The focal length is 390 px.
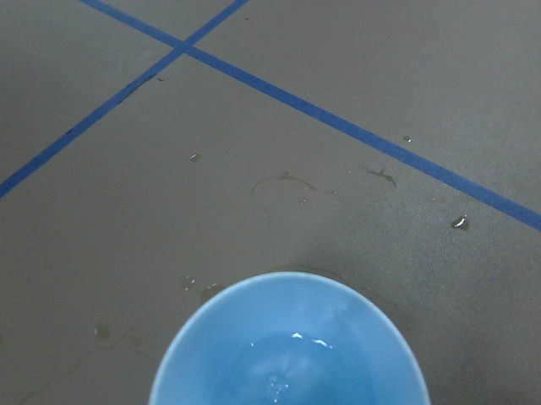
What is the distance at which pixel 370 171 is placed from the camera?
0.25 metres

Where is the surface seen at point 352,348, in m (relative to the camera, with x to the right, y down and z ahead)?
(0.031, 0.056, 0.147)

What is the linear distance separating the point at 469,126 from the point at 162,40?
0.25m

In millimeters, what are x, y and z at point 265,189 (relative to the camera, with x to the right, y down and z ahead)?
(-3, -7, 244)

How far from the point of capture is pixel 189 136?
0.885ft

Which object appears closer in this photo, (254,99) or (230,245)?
(230,245)

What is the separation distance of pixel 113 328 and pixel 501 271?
0.682 feet

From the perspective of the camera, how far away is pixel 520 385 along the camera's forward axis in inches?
7.08

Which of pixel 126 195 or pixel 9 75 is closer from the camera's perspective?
pixel 126 195

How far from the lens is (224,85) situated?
0.29 meters

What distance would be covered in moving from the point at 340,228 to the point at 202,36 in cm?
20.6

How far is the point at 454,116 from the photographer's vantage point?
0.869 feet

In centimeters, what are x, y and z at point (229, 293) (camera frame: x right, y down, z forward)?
(-1.4, 3.0, 12.8)

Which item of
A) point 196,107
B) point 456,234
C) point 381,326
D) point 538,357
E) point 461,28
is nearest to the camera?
point 381,326

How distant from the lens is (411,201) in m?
0.23

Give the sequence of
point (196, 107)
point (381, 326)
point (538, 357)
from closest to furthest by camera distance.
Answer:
1. point (381, 326)
2. point (538, 357)
3. point (196, 107)

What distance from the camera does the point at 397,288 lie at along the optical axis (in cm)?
20.7

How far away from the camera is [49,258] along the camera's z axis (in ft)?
0.74

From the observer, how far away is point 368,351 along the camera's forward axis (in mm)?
138

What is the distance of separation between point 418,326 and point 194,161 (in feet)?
0.54

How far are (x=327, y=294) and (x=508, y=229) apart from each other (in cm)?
14.6

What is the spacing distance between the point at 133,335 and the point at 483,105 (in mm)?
265

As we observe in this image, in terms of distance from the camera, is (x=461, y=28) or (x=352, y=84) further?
(x=461, y=28)
